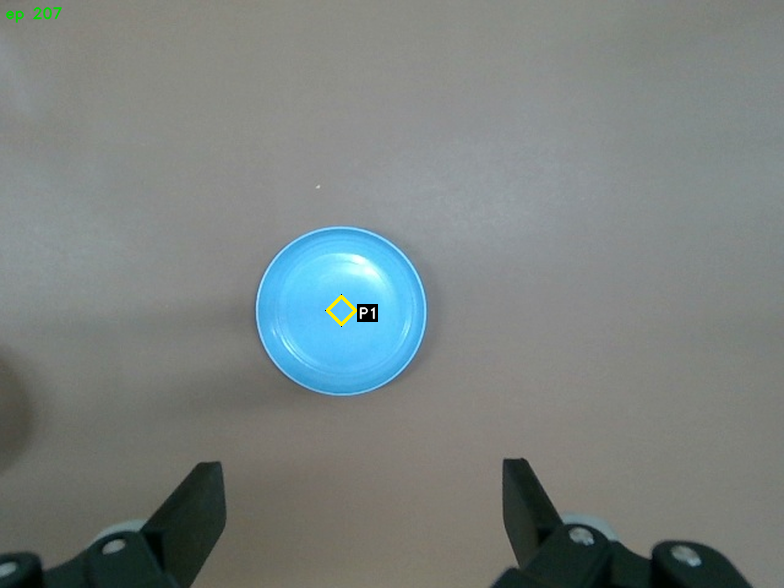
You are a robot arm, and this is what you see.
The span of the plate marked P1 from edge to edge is 0.199 m.
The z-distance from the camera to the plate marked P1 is 0.564 m.
